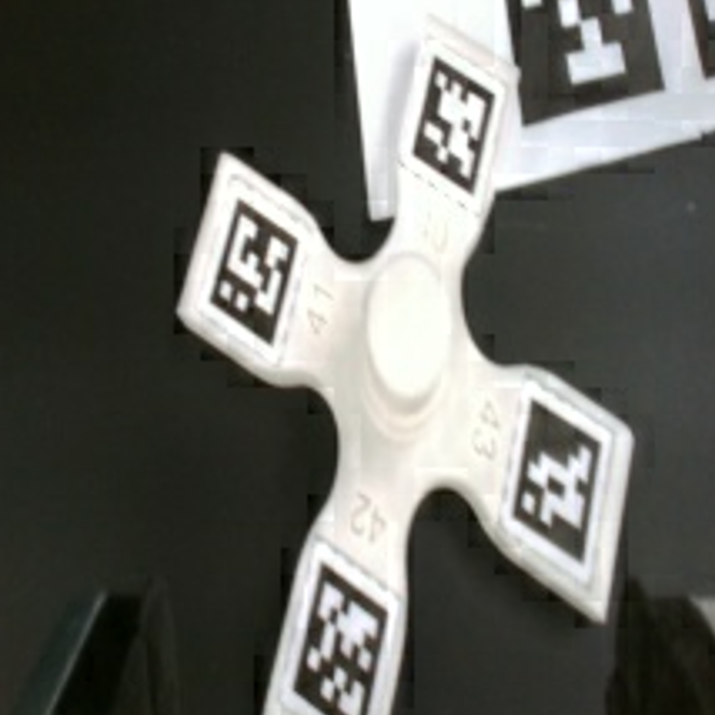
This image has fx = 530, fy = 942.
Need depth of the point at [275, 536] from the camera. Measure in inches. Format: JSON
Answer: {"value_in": 6.1}
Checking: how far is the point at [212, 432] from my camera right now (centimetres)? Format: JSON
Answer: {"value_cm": 15.9}
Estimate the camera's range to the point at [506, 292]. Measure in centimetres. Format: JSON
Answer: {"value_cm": 16.4}
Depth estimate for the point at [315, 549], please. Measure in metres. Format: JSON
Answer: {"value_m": 0.143}
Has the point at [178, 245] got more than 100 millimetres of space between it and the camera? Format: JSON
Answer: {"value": true}
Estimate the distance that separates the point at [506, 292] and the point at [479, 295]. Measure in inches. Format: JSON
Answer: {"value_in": 0.3}
